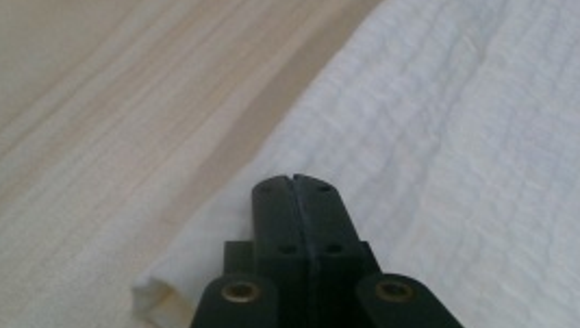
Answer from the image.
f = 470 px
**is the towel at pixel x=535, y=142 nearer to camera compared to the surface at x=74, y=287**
No

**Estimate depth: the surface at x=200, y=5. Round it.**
About 0.16 meters from the camera.

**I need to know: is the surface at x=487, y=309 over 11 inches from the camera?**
No

